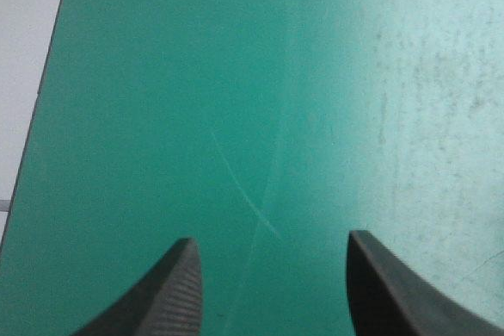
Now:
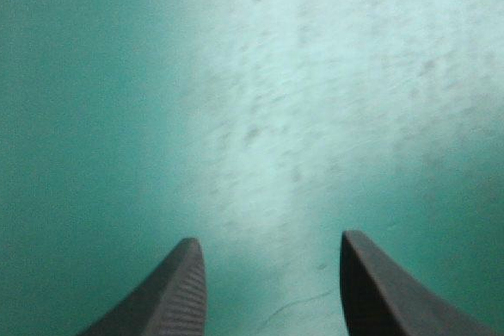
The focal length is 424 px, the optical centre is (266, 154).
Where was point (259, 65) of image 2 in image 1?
[484, 49]
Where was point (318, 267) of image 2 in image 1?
out of view
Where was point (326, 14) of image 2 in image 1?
out of view
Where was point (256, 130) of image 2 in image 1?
[481, 101]
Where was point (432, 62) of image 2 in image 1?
out of view
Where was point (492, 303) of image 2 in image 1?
out of view
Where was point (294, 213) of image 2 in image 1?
out of view
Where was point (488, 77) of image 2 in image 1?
out of view
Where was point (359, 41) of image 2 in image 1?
out of view
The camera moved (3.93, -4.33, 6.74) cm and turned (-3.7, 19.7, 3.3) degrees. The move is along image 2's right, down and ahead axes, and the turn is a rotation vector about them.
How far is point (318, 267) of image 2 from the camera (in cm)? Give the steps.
Same point in image 1: out of view, so can't triangulate
Estimated depth ≈ 22.1 cm
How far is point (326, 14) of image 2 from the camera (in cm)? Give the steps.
Same point in image 1: out of view, so can't triangulate
Estimated depth ≈ 25.0 cm
